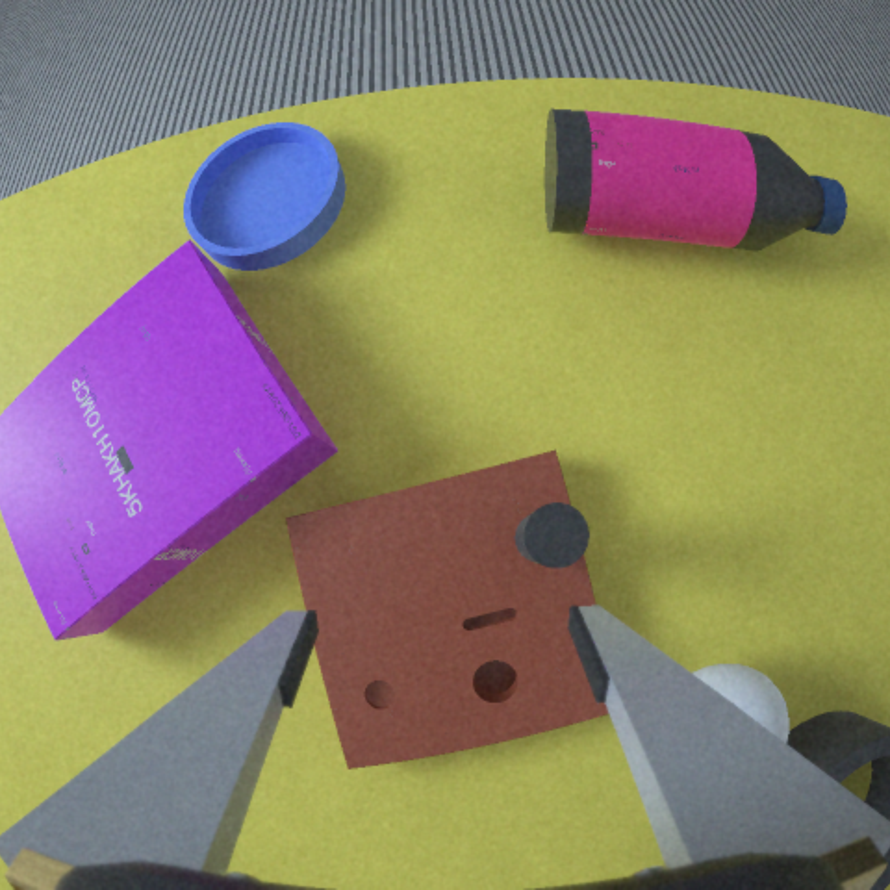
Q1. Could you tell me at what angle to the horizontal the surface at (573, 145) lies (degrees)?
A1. 16°

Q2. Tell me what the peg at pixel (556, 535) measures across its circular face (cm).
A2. 2.0 centimeters

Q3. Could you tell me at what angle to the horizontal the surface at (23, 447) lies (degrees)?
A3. 0°

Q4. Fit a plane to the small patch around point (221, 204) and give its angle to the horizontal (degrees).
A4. 0°

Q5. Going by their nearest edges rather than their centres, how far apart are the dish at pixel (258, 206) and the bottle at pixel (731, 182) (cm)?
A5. 10.5 centimeters

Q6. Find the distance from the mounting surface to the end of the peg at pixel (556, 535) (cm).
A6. 5.6 centimeters

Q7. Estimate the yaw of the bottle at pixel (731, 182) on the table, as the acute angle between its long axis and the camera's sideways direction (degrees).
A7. 3°

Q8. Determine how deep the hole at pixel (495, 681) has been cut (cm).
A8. 1.5 centimeters

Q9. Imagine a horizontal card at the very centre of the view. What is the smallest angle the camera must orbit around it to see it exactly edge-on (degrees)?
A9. 79°

